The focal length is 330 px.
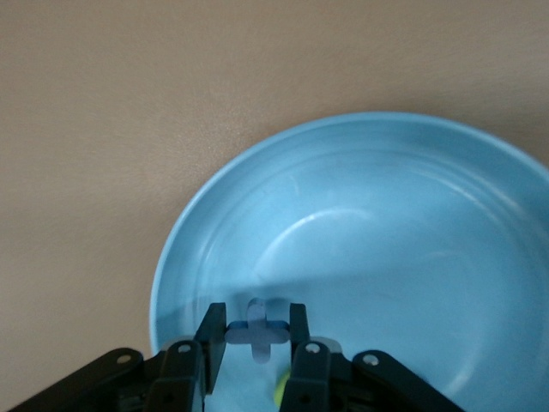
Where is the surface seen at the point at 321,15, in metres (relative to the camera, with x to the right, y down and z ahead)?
(0.020, -0.090, 0.154)

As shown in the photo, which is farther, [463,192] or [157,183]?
[157,183]

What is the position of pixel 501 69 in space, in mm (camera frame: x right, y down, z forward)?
(100, -63, 147)

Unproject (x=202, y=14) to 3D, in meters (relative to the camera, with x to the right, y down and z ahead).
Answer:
(-0.037, -0.095, 0.160)

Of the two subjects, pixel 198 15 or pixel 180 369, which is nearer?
pixel 180 369

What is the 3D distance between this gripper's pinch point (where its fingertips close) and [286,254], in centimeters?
4.3

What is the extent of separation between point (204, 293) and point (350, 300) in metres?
0.076

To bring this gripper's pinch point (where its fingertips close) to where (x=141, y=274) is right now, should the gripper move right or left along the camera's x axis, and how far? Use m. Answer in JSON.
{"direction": "left", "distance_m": 0.066}

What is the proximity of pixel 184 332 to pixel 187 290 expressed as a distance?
0.075 feet

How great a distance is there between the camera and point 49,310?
19.9 cm

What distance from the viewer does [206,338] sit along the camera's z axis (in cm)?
12.8

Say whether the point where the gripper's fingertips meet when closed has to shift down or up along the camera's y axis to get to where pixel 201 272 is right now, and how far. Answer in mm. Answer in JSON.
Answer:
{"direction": "up", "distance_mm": 30}

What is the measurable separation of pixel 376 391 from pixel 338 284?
7.1 cm

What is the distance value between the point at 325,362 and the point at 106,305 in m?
0.143

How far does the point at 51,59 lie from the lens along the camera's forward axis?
0.571 ft

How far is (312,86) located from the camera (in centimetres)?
15.9

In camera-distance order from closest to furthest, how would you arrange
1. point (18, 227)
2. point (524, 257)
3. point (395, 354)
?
point (524, 257) → point (395, 354) → point (18, 227)

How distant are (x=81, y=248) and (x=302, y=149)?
0.457 feet

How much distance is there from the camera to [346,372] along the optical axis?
0.112m

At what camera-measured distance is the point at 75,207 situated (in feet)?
0.611

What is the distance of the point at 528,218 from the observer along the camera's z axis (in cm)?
14.1

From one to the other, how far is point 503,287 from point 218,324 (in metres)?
0.134

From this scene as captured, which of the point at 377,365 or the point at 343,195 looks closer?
the point at 377,365

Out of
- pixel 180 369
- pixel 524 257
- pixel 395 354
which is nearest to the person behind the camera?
pixel 180 369

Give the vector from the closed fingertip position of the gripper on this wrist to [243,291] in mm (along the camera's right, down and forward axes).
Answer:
(-8, -19, 11)

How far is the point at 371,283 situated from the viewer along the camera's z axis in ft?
0.548

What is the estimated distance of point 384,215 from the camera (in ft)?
0.528
